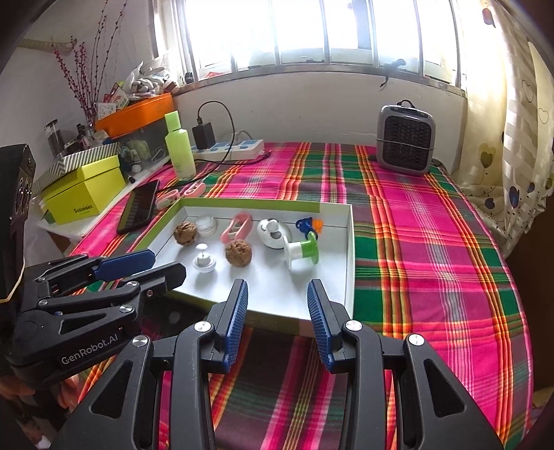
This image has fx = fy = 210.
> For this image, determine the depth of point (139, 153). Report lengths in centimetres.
The camera sees point (139, 153) at a depth of 53.0 cm.
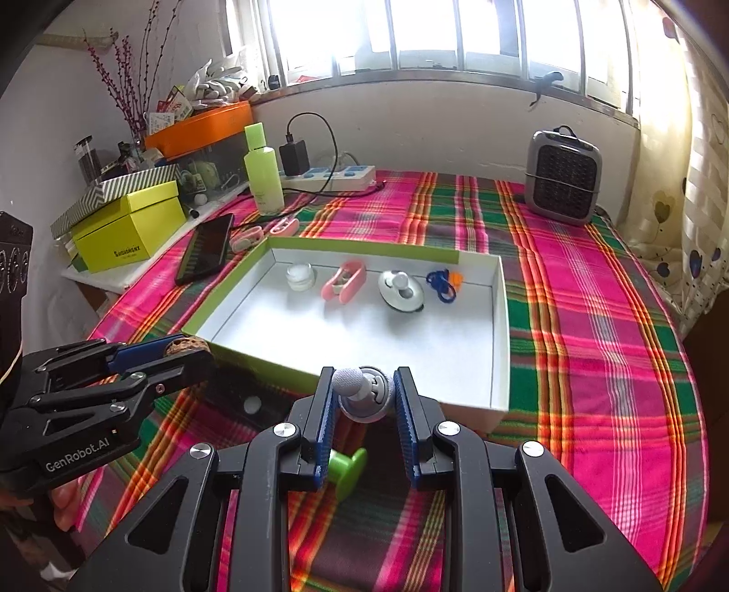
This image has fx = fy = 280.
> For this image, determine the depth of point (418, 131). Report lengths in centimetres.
The camera sees point (418, 131) at a depth of 51.6 cm.
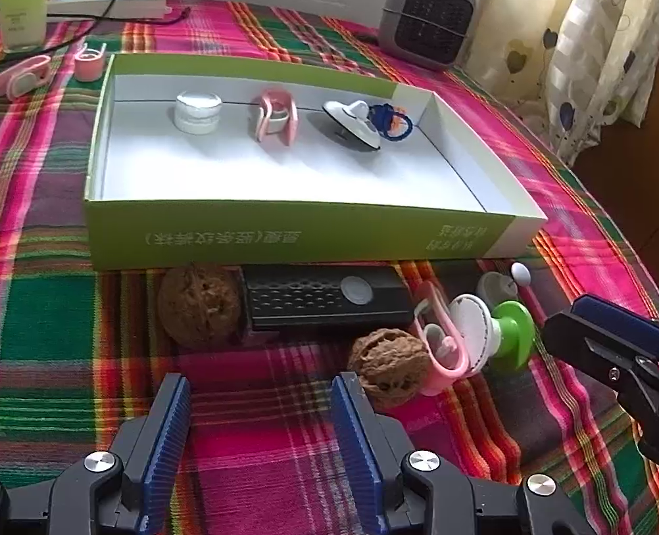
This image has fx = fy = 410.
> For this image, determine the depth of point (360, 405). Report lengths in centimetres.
The camera sees point (360, 405) at a depth of 10.1 cm.
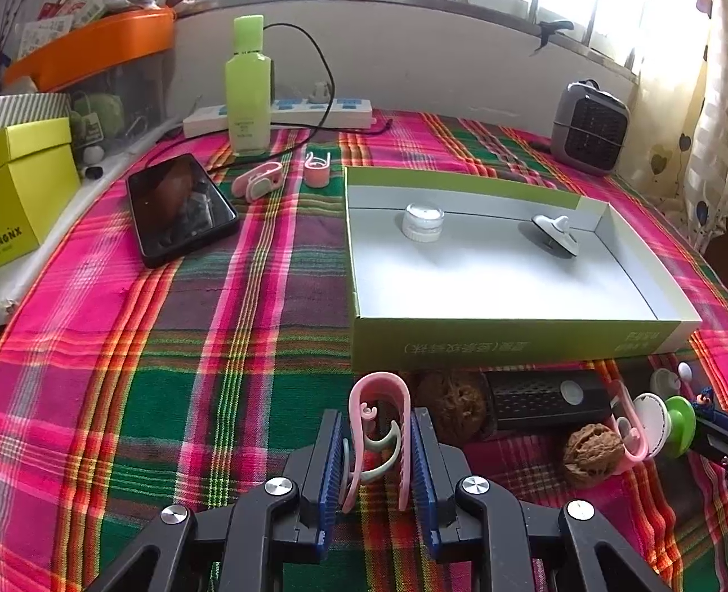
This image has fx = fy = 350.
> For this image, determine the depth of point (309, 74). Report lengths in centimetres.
The camera sees point (309, 74) at a depth of 51.7 cm.
